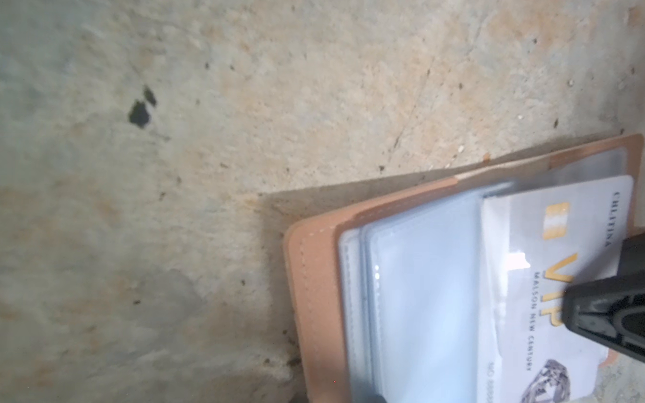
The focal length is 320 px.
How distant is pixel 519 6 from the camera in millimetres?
104

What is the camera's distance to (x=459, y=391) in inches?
4.43

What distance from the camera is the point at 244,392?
85 millimetres

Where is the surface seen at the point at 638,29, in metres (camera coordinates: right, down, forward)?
(0.128, -0.064, 0.130)

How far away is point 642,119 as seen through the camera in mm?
140

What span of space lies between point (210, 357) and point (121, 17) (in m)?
0.073

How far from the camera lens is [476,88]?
10.2 cm

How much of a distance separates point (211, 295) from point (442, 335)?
76mm

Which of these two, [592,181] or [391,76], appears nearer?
[391,76]

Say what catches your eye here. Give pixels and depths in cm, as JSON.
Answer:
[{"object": "white card", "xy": [540, 311], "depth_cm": 12.0}]

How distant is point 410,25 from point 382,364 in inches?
3.67

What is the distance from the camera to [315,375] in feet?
0.298

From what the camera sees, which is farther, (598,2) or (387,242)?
(598,2)

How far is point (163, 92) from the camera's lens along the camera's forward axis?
0.071m

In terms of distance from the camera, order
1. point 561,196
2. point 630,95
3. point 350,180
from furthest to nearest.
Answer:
point 630,95
point 561,196
point 350,180

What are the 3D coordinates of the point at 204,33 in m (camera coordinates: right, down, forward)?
(-0.025, -0.033, 0.073)

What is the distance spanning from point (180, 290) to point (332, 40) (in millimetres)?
68

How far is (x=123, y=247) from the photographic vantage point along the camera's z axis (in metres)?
0.071
